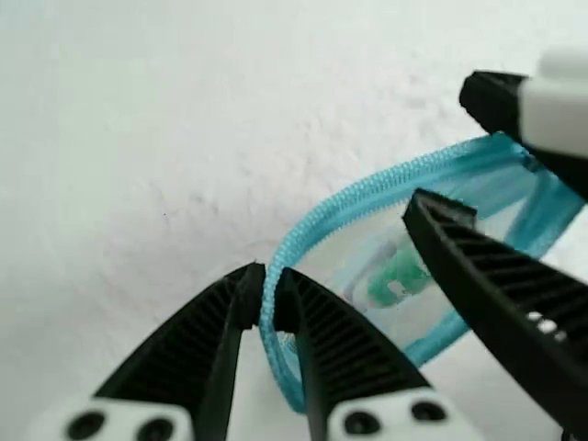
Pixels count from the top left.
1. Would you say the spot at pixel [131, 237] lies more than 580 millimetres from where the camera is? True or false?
false
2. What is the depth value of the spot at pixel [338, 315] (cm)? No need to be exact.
11 centimetres from the camera.
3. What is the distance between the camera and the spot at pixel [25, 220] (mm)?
Roughly 332 millimetres.
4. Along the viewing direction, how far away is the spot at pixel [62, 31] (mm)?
Its depth is about 357 millimetres.
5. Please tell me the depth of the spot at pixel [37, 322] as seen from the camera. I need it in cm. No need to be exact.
32 centimetres, roughly.
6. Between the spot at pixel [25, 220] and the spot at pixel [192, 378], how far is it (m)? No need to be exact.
0.31 metres
